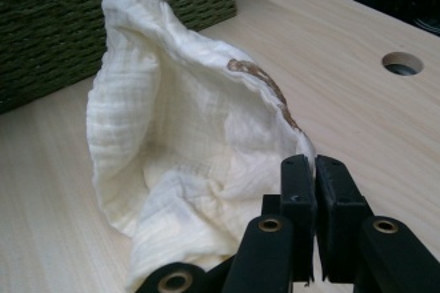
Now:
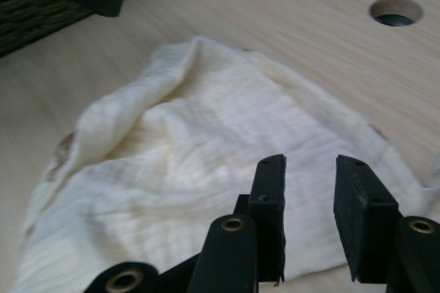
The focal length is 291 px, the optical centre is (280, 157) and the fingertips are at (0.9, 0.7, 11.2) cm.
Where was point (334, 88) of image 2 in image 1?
[355, 119]
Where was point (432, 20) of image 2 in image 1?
[430, 73]
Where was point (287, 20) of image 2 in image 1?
[318, 64]
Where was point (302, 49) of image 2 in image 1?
[330, 88]
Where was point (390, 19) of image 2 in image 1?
[397, 67]
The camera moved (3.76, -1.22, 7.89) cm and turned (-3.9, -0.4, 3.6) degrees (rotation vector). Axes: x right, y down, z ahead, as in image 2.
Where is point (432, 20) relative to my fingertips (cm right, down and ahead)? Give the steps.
Same point in image 1: (430, 73)
Lens distortion: small
Without the rotation = (430, 73) rotated by (3.9, 0.4, -3.6) degrees = (430, 41)
Parallax in y = 41 − 20 = 21 px
Pixels from centre = 41 − 157 = -116 px
Depth = (focal length × move down − pixels from centre × move ahead) ÷ parallax = (291 × (-1.22) − (-116) × 7.89) ÷ 21 = (-355.02 − (-915.24)) ÷ 21 = 560.22 ÷ 21 = 26.7 cm
Right of the camera ≈ 14.1 cm
Down from the camera ≈ -12.7 cm
From the fingertips = (right, down, depth) − fingertips = (14.1, -12.7, 26.7) − (0.9, 0.7, 11.2) = (13.2, -13.4, 15.5) cm
If I closed now, would that point be between the fingertips? no
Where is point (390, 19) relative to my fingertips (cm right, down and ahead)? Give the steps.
Same point in image 1: (397, 67)
Lens distortion: small, but there's too little parallax to triangulate reliably
Depth by eye ≈ 28.4 cm
Right of the camera = (x − centre x) × depth ÷ focal length = (390 − 280) × 28.4 ÷ 291 = 10.7 cm
Down from the camera = (y − centre y) × depth ÷ focal length = (19 − 157) × 28.4 ÷ 291 = -13.5 cm
From the fingertips = (right, down, depth) − fingertips = (10.7, -13.5, 28.4) − (0.9, 0.7, 11.2) = (9.8, -14.2, 17.2) cm
If I closed now, would that point be between the fingertips? no
